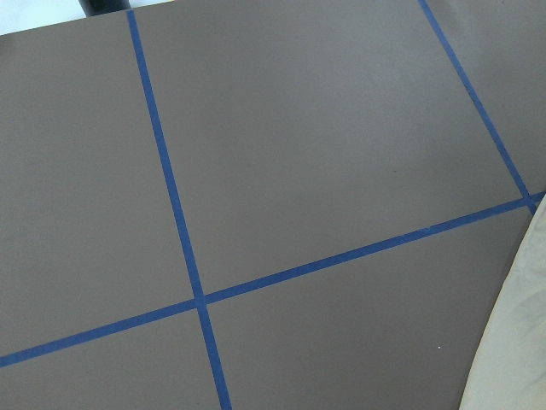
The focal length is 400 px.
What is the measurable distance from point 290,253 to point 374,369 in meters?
0.15

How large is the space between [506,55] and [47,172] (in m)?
0.61

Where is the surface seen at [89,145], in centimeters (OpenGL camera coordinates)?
(-21.7, 7.3, -46.8)

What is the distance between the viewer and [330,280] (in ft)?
1.42

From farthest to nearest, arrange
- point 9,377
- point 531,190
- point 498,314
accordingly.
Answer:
1. point 531,190
2. point 498,314
3. point 9,377

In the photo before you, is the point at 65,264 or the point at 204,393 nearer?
the point at 204,393

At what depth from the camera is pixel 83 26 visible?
0.52 metres

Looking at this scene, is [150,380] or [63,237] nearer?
[150,380]

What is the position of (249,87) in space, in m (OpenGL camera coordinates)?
(-0.030, 0.152, -0.505)

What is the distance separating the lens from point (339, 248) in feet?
1.45

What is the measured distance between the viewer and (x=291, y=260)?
437 millimetres

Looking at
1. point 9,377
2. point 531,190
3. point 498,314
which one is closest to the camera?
point 9,377

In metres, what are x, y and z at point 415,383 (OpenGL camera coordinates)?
(0.144, -0.179, -0.402)

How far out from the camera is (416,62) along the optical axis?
52.9cm

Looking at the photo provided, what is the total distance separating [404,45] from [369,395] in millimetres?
438

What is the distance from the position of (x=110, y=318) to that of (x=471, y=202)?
42.4cm

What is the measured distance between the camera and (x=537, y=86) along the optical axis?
52.7 centimetres

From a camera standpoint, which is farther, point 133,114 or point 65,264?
point 133,114

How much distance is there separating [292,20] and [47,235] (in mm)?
410

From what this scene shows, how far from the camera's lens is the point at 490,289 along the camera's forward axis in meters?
0.44

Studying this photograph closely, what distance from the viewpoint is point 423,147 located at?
19.26 inches

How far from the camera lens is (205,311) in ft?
1.36

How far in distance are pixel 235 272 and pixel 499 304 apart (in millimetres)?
289
